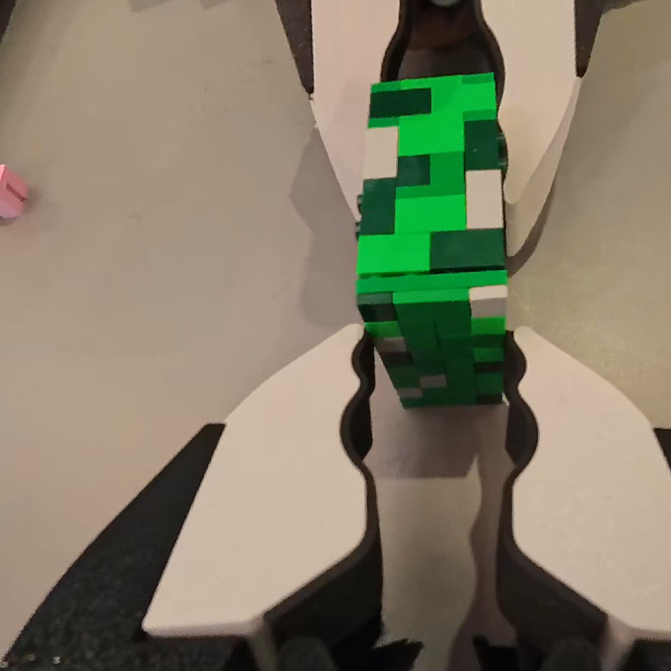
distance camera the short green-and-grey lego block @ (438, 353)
Around 127 mm.
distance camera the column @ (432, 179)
Around 121 mm.
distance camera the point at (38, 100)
Around 287 mm.
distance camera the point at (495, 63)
Around 156 mm.
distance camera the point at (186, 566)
Around 72 mm.
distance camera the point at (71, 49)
Around 301 mm.
